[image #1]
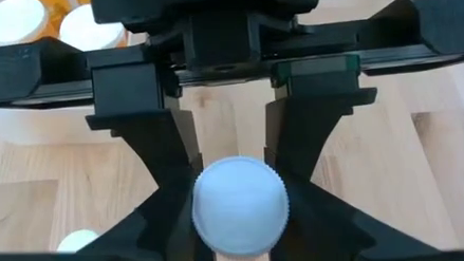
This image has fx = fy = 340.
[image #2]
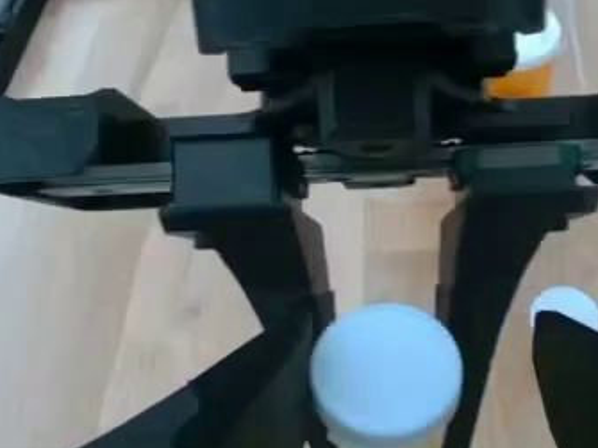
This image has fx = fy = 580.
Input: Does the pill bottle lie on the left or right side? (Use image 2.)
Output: right
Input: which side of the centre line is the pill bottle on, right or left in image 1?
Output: left
